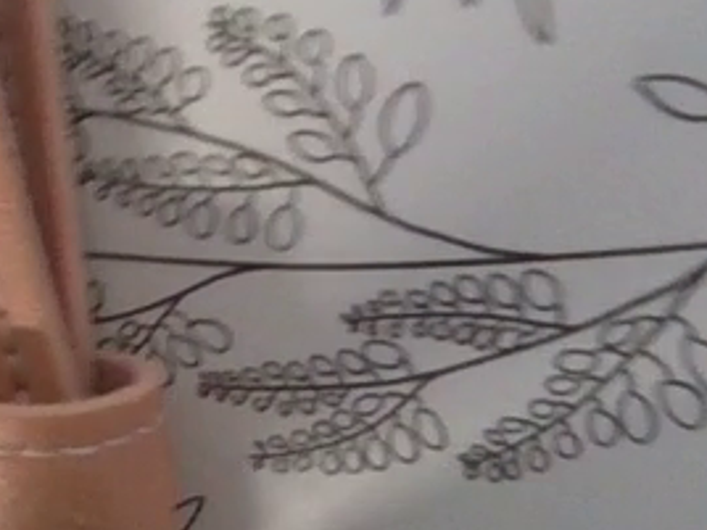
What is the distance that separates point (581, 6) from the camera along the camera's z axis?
77 millimetres

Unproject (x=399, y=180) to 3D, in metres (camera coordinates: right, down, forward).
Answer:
(0.003, -0.006, 0.082)

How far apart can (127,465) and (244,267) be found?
1.8cm

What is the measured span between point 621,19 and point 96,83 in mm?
37

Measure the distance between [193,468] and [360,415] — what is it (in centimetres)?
1.5

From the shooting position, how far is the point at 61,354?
3.06 inches

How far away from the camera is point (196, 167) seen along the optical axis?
8.6 centimetres

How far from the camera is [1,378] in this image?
0.08 metres

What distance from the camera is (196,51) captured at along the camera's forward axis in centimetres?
8.3

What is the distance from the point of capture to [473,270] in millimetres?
82

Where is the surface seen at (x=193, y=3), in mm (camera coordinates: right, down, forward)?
(-12, -19, 83)

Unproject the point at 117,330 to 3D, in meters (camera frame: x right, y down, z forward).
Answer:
(-0.019, 0.005, 0.091)

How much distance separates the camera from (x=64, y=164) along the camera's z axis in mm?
82

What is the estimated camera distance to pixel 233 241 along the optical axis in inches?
3.40

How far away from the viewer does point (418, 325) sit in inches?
3.31

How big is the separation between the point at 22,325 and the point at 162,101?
0.02 metres
